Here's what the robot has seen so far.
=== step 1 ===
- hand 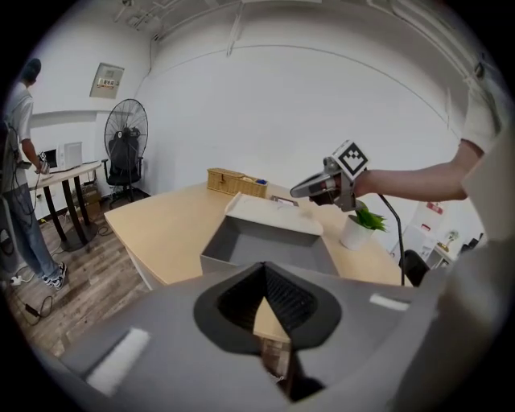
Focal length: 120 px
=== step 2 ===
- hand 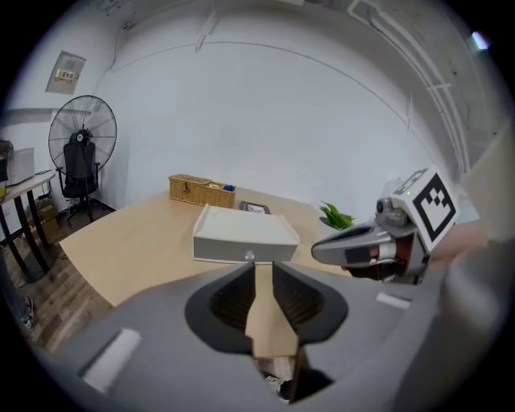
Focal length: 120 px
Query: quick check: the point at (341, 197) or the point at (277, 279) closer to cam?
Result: point at (277, 279)
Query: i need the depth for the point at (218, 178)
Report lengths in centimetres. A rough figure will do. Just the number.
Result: 100
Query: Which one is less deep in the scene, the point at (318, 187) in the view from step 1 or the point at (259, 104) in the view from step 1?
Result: point at (318, 187) in the view from step 1
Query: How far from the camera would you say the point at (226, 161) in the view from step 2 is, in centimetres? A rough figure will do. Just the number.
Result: 96
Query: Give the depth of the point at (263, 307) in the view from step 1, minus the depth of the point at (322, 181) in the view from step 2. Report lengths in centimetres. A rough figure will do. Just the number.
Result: -86
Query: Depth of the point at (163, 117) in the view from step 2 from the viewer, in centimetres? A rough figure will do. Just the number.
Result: 81
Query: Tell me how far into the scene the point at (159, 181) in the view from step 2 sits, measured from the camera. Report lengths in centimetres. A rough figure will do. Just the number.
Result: 100
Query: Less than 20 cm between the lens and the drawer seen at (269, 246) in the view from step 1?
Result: no
